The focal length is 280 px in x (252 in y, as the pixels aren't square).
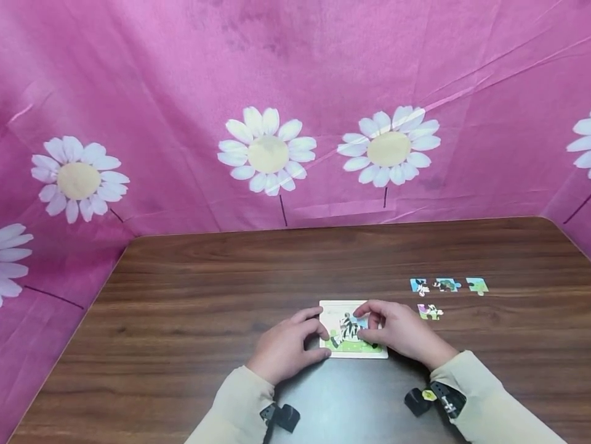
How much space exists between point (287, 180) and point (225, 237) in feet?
0.80

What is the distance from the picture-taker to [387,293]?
539 millimetres

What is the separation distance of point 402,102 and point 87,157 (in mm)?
581

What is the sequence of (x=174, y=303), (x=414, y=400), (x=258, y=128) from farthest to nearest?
(x=174, y=303) > (x=258, y=128) > (x=414, y=400)

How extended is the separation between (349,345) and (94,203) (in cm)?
58.5

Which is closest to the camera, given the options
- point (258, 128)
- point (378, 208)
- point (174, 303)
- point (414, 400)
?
point (414, 400)

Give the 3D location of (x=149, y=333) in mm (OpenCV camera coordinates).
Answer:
(-270, 228, 525)

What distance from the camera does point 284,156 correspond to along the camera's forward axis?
54.6 cm

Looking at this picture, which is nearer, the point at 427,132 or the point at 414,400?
the point at 414,400

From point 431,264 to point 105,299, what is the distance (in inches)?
26.60

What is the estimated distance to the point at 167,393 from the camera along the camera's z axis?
0.45 m

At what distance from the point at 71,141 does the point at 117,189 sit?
0.13 m

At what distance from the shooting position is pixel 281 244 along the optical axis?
0.65 metres

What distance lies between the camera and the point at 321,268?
23.07 inches

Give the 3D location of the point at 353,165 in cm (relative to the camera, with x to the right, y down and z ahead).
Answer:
(11.7, -12.6, 57.1)

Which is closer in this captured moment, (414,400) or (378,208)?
(414,400)

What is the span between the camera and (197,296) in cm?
57.2

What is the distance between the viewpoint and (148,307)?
56.7 cm

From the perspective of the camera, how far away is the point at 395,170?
0.57 m

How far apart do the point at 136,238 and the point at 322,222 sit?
1.565 ft

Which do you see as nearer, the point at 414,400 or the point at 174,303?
the point at 414,400

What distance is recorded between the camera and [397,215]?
2.156ft

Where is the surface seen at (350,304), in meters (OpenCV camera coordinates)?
(0.103, 0.173, 0.534)
